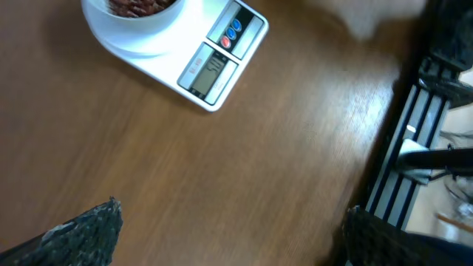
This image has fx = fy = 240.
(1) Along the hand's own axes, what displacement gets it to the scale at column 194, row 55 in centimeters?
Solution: I can touch the scale with my fingertips by moving 5.5 centimetres to the left, 2.7 centimetres up and 25.2 centimetres forward.
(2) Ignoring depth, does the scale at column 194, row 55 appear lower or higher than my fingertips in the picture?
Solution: In the picture, the scale at column 194, row 55 appears higher than the fingertips.
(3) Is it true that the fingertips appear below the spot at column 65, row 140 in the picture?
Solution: Yes.
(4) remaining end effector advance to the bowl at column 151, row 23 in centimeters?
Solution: Looking down the gripper's axis, the fingertips are behind the bowl by 21.3 centimetres.
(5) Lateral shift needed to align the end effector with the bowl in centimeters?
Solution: In the left-right direction, the bowl is displaced from the claw by 9.2 centimetres to the left.
